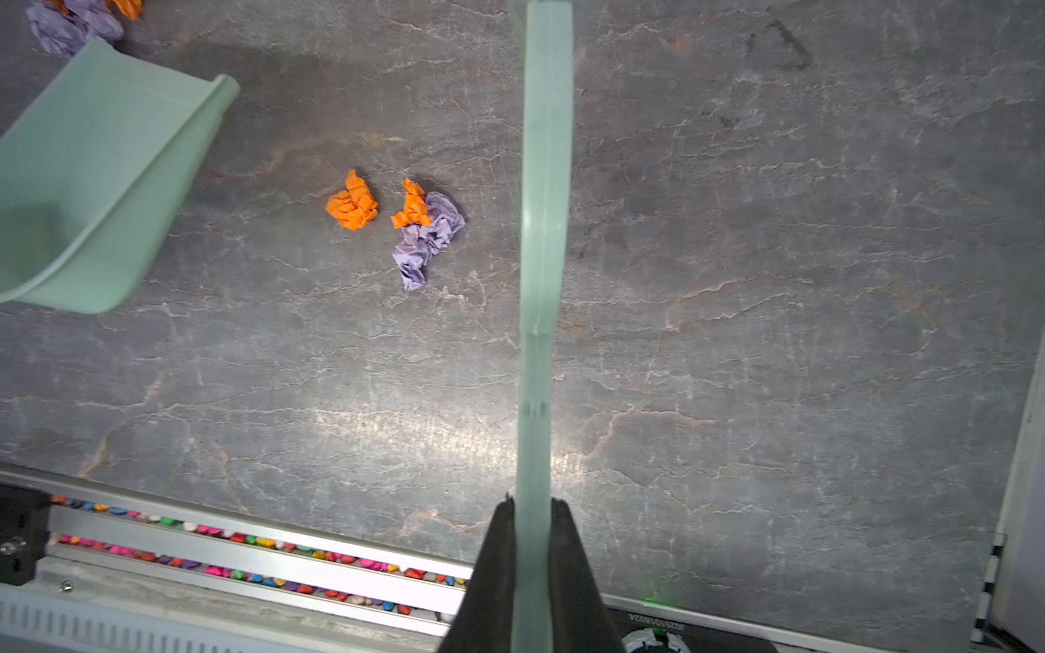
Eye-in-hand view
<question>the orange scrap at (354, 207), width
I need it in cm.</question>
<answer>Roughly 3.3 centimeters</answer>
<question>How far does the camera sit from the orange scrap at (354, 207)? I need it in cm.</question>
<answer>Roughly 28.0 centimeters</answer>
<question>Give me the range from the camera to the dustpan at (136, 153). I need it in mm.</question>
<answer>Roughly 168 millimeters</answer>
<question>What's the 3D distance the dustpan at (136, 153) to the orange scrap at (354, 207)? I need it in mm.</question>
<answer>Roughly 121 millimeters</answer>
